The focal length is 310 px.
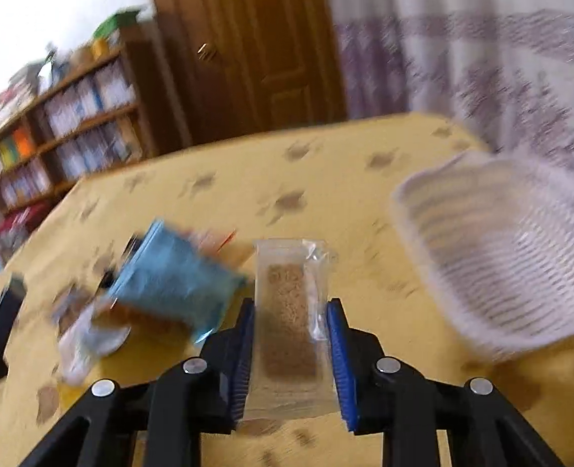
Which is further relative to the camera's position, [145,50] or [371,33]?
[145,50]

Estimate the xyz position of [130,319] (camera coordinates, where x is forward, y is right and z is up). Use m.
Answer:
(0.211, -0.122, -0.067)

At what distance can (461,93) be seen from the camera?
0.438 m

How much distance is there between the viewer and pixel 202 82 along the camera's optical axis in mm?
1273

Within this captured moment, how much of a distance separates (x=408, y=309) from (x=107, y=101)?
1.489m

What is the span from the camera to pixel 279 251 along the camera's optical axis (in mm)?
131

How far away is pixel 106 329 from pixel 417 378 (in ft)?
0.747

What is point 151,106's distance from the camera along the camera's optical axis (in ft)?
3.853

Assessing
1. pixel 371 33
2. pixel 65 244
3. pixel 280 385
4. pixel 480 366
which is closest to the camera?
pixel 280 385

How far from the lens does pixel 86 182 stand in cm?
57.2

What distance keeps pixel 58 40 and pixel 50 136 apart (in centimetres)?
55.3

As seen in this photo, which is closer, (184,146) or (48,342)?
(48,342)

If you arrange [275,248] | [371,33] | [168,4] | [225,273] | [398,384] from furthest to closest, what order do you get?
[168,4]
[371,33]
[225,273]
[275,248]
[398,384]

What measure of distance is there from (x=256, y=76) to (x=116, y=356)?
4.269 ft

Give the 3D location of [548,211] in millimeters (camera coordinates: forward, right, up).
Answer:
(194, 226, 19)

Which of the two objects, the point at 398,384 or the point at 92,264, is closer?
the point at 398,384

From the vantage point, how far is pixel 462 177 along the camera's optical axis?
221 millimetres

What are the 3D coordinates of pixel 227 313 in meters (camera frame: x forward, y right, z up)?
(0.249, -0.050, -0.067)

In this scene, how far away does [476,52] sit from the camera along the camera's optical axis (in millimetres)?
378

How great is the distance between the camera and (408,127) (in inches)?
18.18

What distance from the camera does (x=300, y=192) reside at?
0.373 metres

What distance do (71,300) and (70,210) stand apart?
0.299 m

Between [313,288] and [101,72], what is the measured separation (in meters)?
1.494
